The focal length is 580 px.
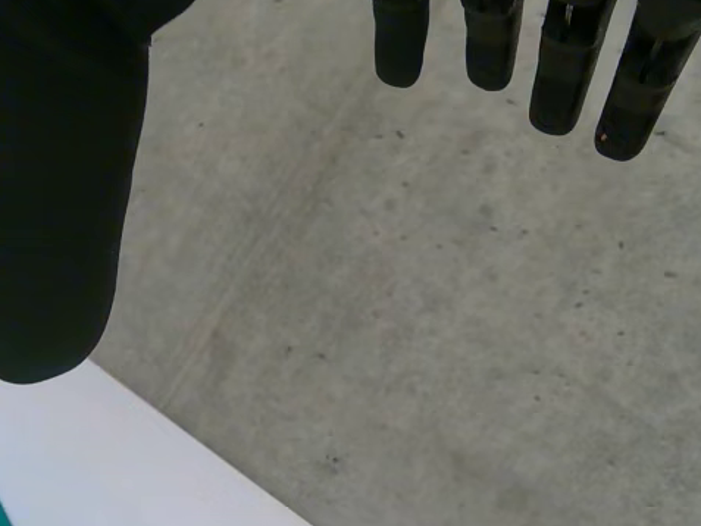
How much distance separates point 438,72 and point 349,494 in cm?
48.1

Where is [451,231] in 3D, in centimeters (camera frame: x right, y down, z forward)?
(11.1, -3.4, 63.1)

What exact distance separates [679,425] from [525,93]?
1.256 ft

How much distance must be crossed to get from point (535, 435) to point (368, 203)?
0.31 meters

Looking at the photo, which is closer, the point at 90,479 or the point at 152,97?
the point at 90,479

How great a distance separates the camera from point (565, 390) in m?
0.60

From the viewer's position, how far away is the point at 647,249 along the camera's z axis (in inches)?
23.03

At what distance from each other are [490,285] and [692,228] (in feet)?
0.70

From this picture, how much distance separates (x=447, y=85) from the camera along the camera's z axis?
0.64 metres

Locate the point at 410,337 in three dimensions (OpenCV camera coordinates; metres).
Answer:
(0.067, 0.082, 0.636)

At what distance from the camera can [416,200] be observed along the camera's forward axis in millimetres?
642

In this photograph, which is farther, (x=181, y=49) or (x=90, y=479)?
(x=181, y=49)

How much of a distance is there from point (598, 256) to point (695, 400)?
176 millimetres

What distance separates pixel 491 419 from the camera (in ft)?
2.01

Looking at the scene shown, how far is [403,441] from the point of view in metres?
0.63

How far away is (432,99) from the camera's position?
0.64 metres

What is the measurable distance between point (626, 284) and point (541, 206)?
0.12 meters

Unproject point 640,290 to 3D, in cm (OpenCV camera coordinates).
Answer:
(30.0, 2.8, 58.5)

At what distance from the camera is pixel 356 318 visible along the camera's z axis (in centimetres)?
65.1

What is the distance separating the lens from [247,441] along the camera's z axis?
672 millimetres
